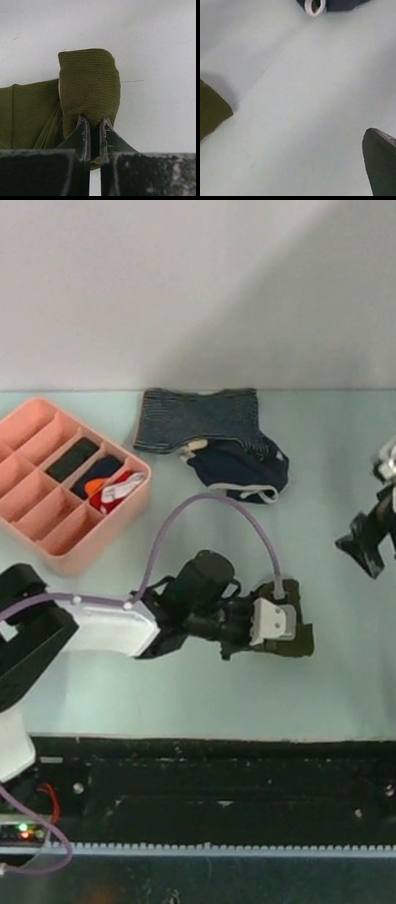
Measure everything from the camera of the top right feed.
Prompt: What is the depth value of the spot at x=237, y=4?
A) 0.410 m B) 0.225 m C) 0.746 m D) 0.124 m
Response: A) 0.410 m

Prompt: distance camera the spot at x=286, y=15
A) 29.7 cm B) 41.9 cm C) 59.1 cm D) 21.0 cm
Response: B) 41.9 cm

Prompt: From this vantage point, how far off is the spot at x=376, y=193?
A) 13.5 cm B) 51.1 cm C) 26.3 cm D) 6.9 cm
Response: A) 13.5 cm

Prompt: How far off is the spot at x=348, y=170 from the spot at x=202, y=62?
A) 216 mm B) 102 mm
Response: A) 216 mm

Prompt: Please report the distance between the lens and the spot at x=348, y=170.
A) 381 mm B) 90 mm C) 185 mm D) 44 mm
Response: A) 381 mm

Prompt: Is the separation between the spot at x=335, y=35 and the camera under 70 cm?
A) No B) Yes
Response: B) Yes

